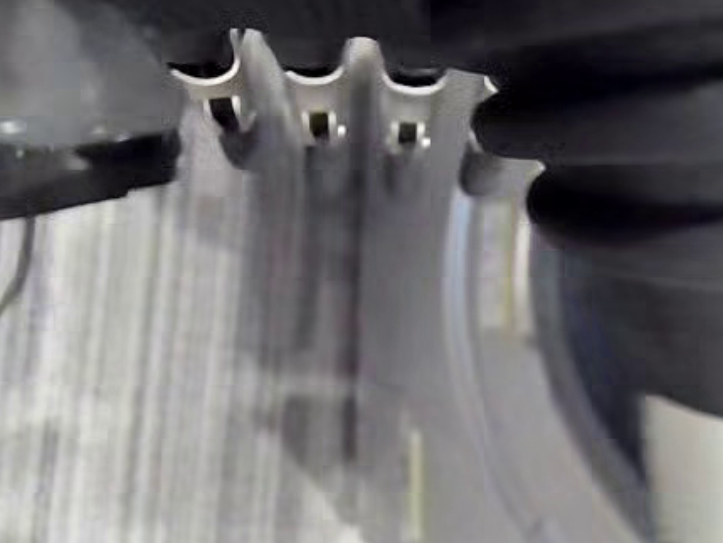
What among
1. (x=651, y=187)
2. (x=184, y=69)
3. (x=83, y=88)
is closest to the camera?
(x=651, y=187)

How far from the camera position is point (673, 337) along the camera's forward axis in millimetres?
75

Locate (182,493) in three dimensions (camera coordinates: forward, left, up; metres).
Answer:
(0.593, 0.203, -0.252)

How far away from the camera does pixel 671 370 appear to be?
0.08 meters

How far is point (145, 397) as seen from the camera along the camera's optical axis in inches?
22.88

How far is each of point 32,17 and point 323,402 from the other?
0.54 metres

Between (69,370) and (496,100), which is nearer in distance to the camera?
(496,100)

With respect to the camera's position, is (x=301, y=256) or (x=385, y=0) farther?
(x=301, y=256)

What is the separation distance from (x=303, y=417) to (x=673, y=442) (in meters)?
0.54

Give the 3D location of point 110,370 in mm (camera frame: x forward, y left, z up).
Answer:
(573, 273, -108)

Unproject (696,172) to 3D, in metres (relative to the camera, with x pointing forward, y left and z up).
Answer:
(0.056, -0.038, 0.011)

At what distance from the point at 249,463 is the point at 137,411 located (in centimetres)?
14.0

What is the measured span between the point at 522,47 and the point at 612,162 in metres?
0.02

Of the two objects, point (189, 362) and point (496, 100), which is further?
point (189, 362)

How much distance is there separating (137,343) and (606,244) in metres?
0.59

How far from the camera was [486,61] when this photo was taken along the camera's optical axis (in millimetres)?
71

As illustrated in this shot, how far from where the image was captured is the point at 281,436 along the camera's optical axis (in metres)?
0.61

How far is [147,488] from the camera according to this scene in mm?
584

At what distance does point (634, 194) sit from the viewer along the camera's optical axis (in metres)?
0.06

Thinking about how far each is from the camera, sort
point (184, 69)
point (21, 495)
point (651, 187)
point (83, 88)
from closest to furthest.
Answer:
point (651, 187)
point (184, 69)
point (83, 88)
point (21, 495)

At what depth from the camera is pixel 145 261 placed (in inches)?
22.73

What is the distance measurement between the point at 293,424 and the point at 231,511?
0.391ft

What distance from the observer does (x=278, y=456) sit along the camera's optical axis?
2.021 feet
